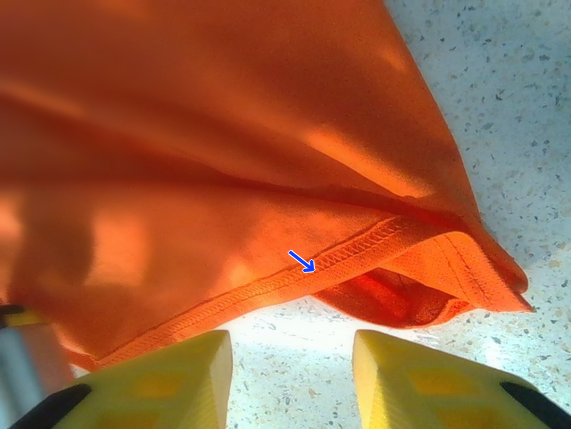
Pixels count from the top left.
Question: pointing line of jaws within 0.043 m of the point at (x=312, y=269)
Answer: Yes.

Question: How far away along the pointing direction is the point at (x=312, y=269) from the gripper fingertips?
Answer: 0.072 m.

